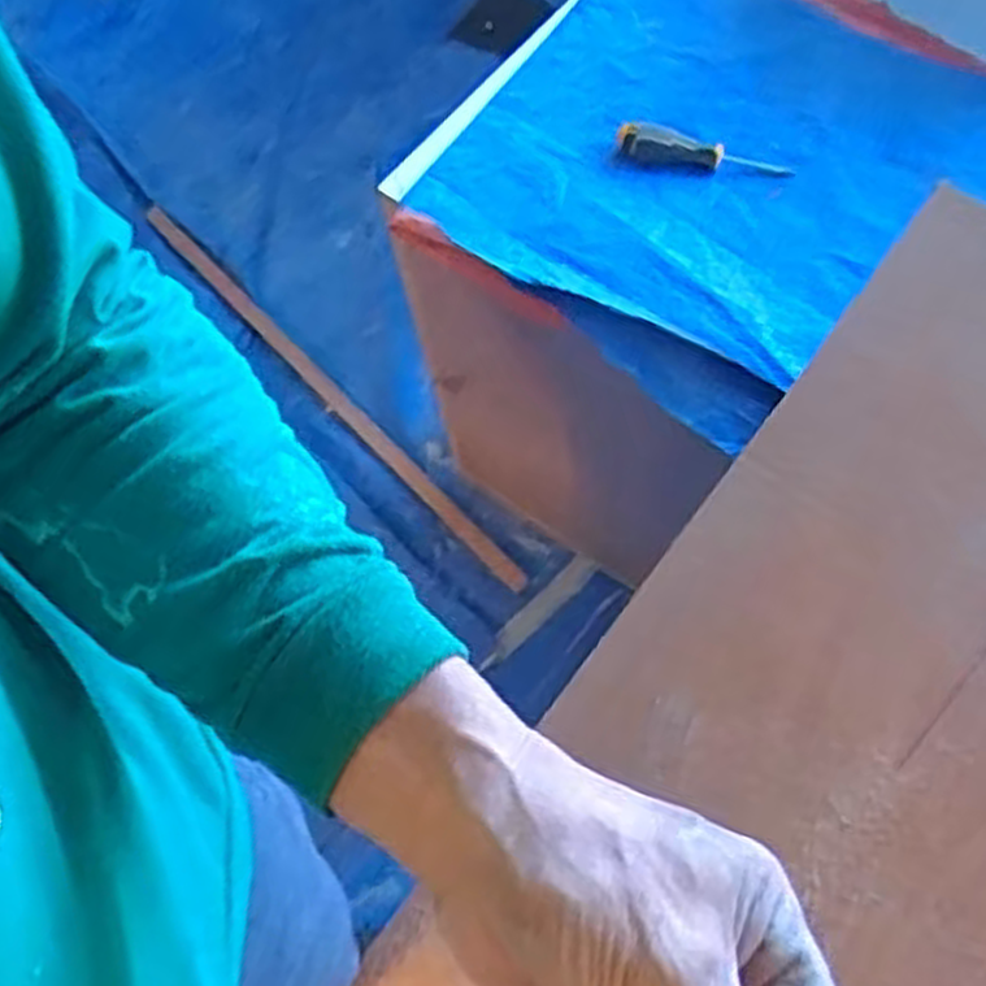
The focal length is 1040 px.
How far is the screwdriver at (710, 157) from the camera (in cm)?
95.0
